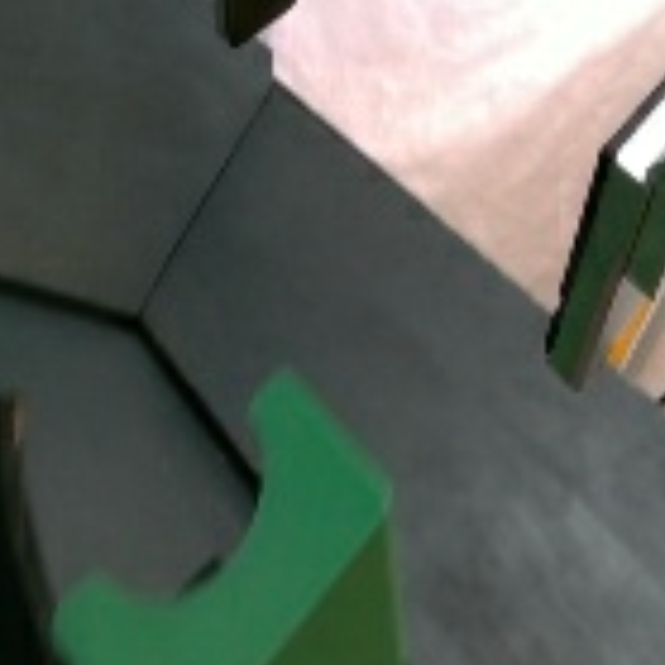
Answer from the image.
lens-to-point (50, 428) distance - 33.7 centimetres.
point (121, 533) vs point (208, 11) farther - Point (208, 11).
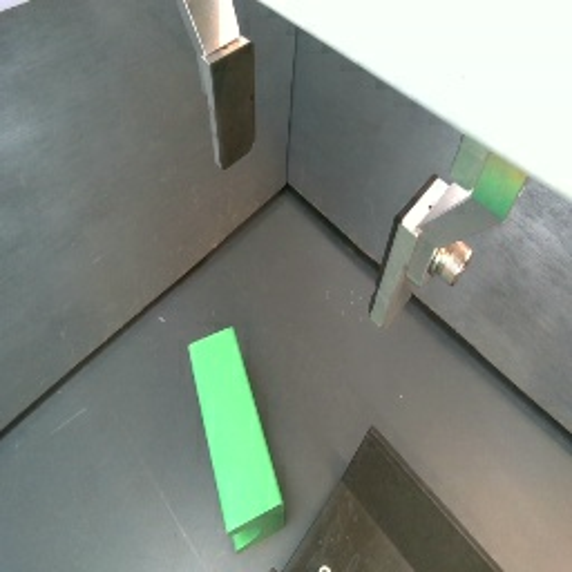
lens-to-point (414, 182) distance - 33.6 centimetres.
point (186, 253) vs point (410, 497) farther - Point (186, 253).
